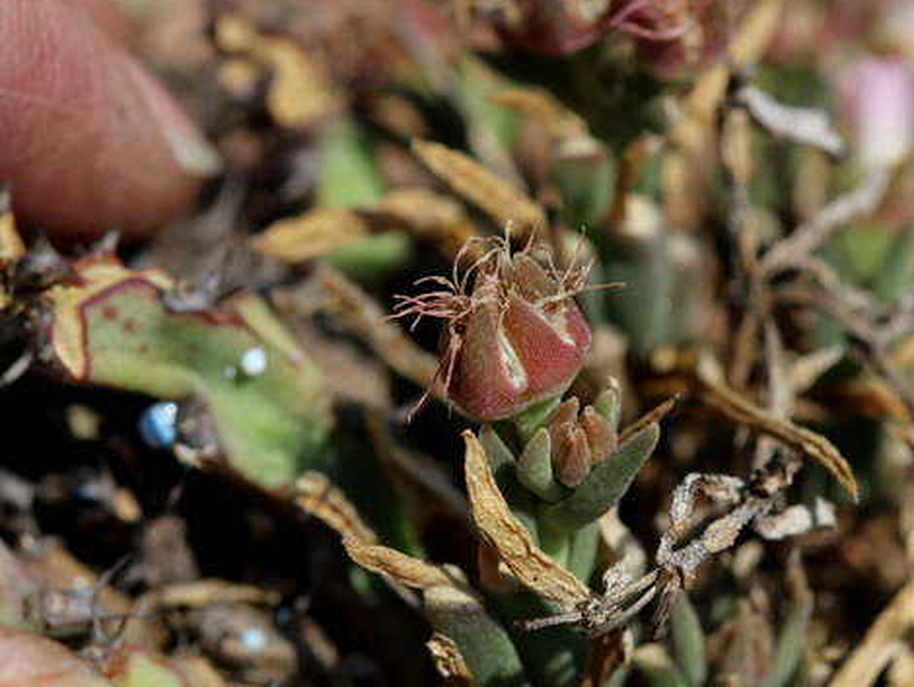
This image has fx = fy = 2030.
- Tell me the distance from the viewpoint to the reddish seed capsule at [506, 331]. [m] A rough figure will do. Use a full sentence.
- Relative to the camera, the reddish seed capsule at [506, 331] sits at a depth of 0.10 m.
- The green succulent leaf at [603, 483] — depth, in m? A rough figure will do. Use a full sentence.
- The green succulent leaf at [603, 483] appears at a camera distance of 0.11 m.
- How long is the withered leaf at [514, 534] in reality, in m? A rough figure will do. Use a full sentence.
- The longest visible dimension of the withered leaf at [514, 534] is 0.01 m.
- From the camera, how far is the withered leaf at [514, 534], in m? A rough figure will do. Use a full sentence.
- The withered leaf at [514, 534] appears at a camera distance of 0.11 m.
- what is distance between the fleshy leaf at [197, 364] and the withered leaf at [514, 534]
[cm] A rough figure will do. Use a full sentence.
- A straight line from the fleshy leaf at [197, 364] to the withered leaf at [514, 534] would be 3 cm long.
